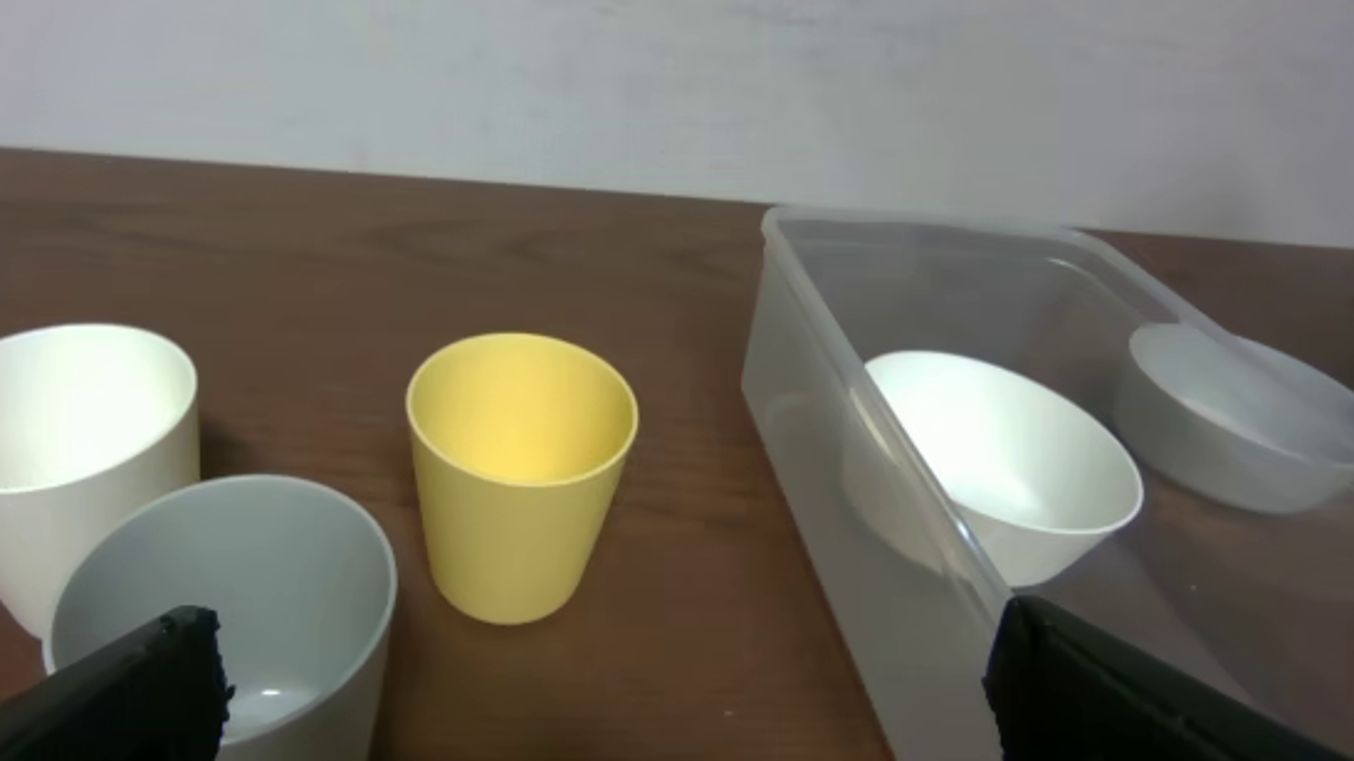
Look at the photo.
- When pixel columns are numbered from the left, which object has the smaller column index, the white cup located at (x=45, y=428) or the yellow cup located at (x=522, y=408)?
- The white cup.
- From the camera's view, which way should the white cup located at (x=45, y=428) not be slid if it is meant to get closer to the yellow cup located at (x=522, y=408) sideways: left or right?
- Left.
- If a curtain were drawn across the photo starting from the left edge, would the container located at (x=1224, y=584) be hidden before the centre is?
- No.
